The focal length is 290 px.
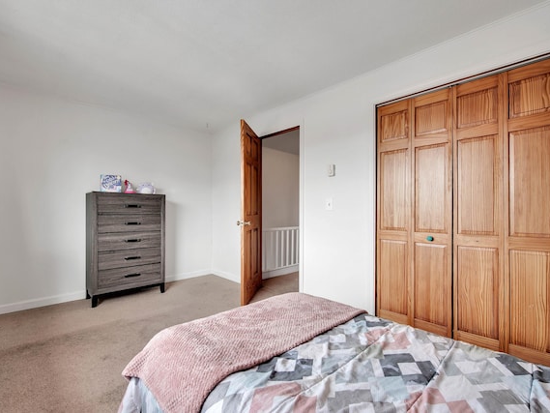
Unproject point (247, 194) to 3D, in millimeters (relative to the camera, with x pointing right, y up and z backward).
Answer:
(-308, 132, -3274)

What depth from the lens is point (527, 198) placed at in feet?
6.13

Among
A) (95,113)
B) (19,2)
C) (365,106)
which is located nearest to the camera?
(19,2)

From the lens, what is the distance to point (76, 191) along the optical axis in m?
3.45

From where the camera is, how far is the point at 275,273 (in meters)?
4.65

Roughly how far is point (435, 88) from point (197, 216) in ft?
11.7

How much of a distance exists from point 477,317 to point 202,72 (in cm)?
303

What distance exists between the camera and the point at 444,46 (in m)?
2.22

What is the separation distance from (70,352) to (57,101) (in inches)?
108

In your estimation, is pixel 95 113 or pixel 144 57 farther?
pixel 95 113

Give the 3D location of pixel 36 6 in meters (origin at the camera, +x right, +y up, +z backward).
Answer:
(-1.50, 1.26, -1.82)

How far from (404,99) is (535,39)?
850 mm

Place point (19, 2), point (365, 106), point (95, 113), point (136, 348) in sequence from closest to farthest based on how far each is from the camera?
point (19, 2)
point (136, 348)
point (365, 106)
point (95, 113)

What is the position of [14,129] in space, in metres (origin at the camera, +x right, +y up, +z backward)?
(-2.77, 0.82, -3.06)

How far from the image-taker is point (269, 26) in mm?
2033

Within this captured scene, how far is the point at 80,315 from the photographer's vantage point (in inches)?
115

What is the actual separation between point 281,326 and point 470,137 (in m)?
1.93

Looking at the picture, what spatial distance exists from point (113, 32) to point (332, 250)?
2.60 metres

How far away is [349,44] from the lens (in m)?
2.24

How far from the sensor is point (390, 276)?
8.31ft

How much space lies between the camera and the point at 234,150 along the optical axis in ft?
14.1

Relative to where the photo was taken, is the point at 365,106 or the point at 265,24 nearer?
the point at 265,24

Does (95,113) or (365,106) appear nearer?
(365,106)
